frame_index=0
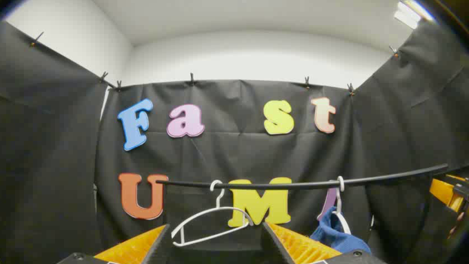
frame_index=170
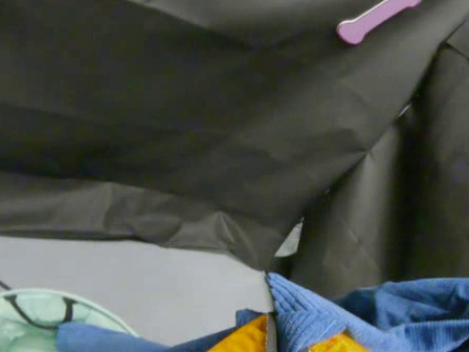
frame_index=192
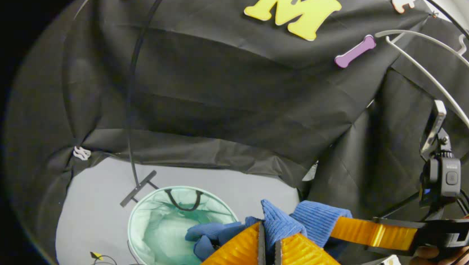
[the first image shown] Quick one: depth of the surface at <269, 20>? Roughly 181.8 cm
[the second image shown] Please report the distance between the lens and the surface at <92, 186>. Roughly 99.9 cm
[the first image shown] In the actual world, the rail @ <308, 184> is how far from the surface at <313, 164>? Roughly 61.9 cm
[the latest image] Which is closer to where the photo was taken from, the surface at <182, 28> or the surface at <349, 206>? The surface at <182, 28>
